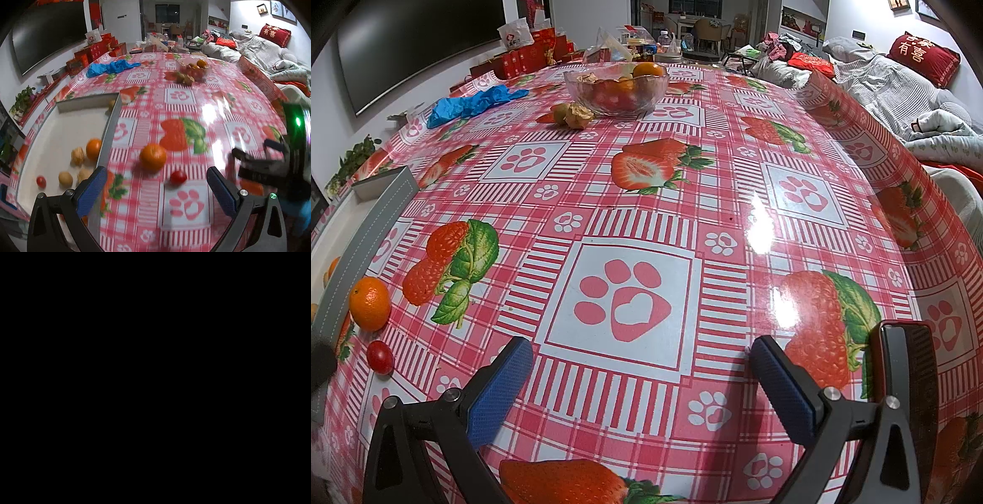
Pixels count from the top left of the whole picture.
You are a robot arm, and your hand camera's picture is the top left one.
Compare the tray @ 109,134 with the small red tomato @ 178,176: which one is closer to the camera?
It's the small red tomato.
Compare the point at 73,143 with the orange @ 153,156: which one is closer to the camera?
It's the orange @ 153,156.
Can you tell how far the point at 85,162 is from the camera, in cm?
Looks like 17.5 centimetres.
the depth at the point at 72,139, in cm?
Depth: 20.7 centimetres.
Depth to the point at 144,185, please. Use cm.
The camera is 15.8 centimetres from the point at 144,185.
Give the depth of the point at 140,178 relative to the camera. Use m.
Around 0.165 metres.
